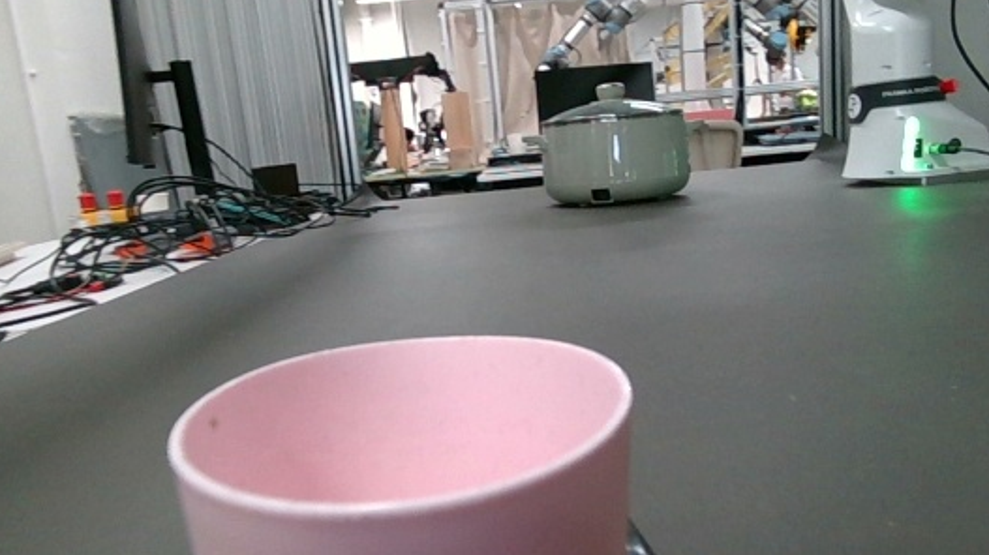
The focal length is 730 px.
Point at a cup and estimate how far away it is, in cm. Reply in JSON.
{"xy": [404, 509], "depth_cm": 8.5}
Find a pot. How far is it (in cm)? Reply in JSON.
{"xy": [612, 150], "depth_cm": 113.1}
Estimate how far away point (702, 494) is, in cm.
24.0
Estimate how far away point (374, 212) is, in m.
1.49
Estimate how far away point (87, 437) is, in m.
0.35
